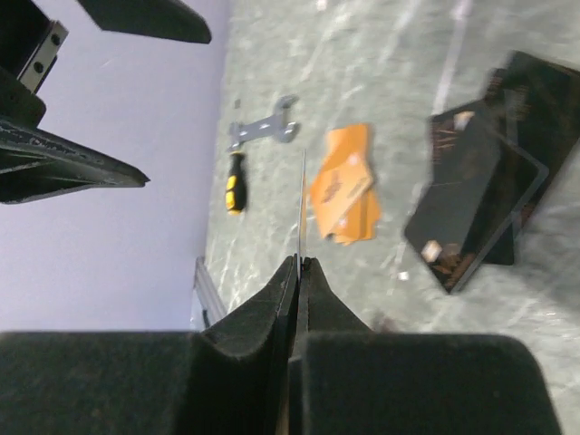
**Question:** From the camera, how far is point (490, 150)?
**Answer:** Point (490, 150) sits about 19.0 centimetres away.

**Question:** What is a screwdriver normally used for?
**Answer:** It is used for turning screws to tighten or loosen them.

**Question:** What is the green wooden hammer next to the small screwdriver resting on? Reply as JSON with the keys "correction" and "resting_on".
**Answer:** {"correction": "There is no green wooden hammer; the tool next to the screwdriver is a grey metal wrench", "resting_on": "a grey, mottled surface"}

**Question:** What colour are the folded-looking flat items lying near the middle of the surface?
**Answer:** They are orange.

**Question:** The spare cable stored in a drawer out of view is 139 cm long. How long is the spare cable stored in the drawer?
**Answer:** 139 cm

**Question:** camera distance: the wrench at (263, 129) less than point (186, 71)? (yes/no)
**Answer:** yes

